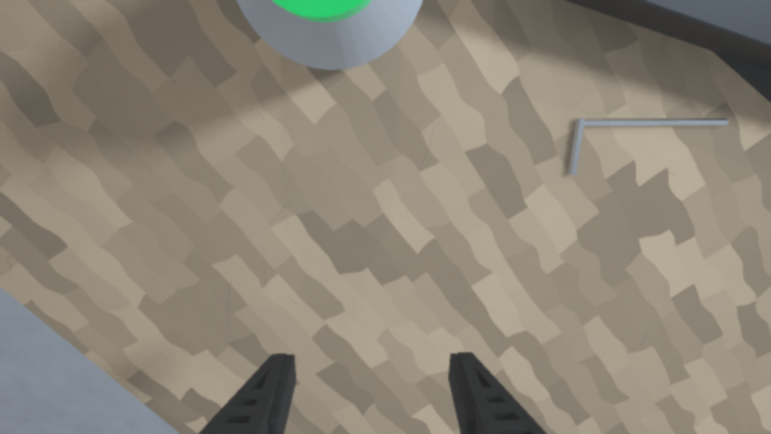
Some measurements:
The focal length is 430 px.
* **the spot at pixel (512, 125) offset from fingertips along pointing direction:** 10.4 cm.
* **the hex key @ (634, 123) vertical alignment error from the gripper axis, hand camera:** Up 4.8 cm.
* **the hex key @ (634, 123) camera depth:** 19.6 cm.
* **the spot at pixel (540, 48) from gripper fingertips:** 15.1 cm.
